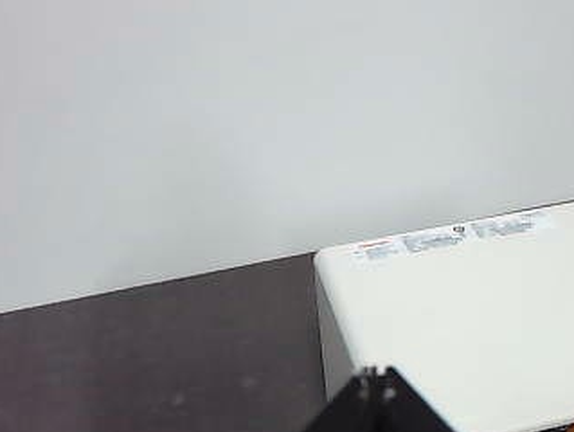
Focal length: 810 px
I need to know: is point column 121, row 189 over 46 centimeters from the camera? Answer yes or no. yes
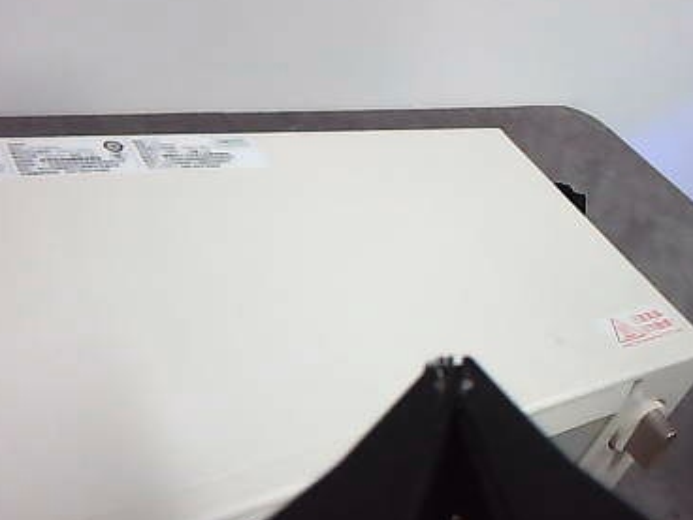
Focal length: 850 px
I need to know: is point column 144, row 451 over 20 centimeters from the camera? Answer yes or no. yes
